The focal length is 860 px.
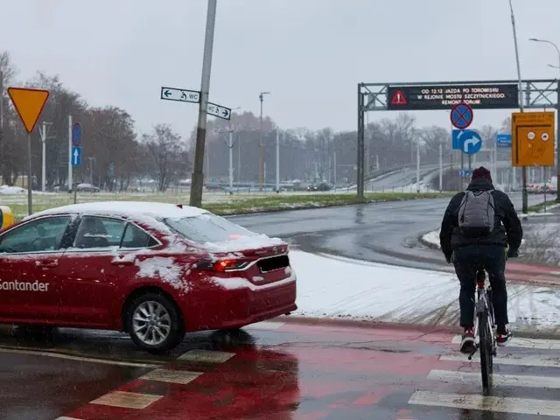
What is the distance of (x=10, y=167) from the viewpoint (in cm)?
7937

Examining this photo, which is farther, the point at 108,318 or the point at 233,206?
the point at 233,206

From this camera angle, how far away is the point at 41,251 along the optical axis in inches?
356

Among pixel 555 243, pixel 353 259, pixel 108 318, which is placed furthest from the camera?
pixel 555 243

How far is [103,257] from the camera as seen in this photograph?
865 centimetres

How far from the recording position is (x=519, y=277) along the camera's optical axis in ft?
47.5

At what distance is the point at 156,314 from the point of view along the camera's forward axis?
837cm

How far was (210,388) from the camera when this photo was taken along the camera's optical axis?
7007mm

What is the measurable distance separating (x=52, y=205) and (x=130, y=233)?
36845 millimetres

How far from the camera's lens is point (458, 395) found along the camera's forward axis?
6.61 m

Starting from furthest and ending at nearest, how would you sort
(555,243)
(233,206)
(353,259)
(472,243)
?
1. (233,206)
2. (555,243)
3. (353,259)
4. (472,243)

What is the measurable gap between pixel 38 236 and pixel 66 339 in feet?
3.73

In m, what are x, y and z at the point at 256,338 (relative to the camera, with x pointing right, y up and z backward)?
(-0.25, -1.38, -9.26)

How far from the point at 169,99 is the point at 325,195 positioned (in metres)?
48.0

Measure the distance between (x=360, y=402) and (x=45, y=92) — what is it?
8663 millimetres

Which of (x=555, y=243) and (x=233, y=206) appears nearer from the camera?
(x=555, y=243)

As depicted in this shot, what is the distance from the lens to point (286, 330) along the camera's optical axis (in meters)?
9.80

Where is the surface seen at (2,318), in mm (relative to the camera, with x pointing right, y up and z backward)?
(-2933, -1141, -9115)

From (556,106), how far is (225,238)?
43297 mm

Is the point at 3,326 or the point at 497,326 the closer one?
the point at 497,326

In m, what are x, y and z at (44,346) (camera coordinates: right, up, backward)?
(-2.41, -1.39, -8.83)

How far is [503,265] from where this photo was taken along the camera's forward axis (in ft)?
23.2

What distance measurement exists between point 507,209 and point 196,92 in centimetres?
943
